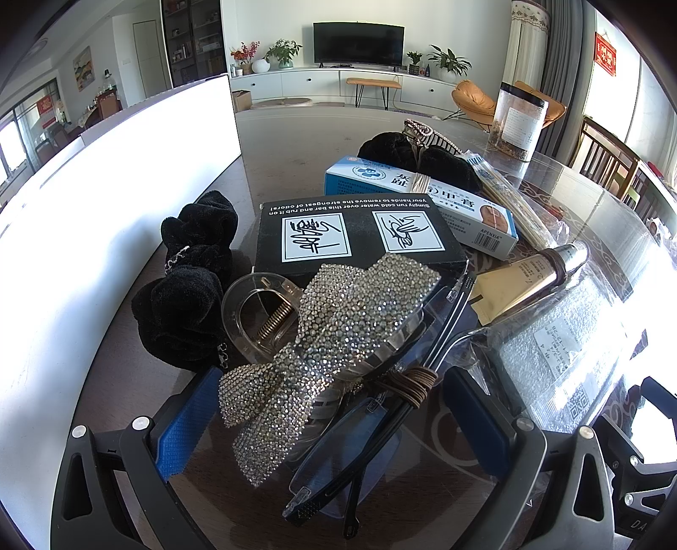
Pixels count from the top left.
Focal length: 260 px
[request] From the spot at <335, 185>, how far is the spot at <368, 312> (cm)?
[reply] That's roughly 12.9cm.
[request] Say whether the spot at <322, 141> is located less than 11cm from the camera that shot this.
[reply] No
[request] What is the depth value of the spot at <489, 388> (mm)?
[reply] I'd say 107mm.
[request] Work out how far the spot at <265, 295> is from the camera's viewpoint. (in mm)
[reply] Maybe 105mm.
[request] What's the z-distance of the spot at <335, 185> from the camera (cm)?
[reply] Close to 17.4cm.
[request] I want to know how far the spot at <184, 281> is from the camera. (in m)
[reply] 0.085m, roughly.
